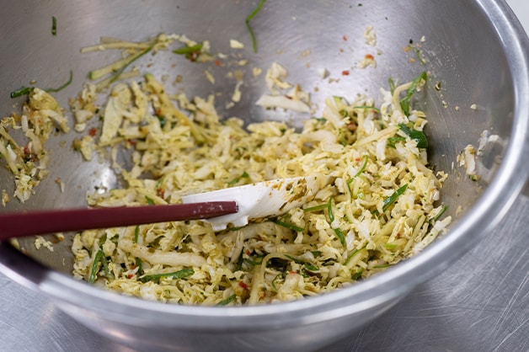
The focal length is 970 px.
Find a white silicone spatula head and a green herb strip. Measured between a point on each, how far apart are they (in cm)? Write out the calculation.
White silicone spatula head: at (261, 200), depth ≈ 69.4 cm
Green herb strip: at (48, 90), depth ≈ 74.4 cm
Offset in the image plane ≈ 18.4 cm
Depth offset = 74.4 - 69.4 = 5.0 cm
Straight-line distance = sqrt(offset in the image plane^2 + depth offset^2) = sqrt(18.4^2 + 5.0^2) = 19.1 cm
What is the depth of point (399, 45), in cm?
75.2
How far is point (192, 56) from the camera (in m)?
0.82
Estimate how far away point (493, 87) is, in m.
0.65
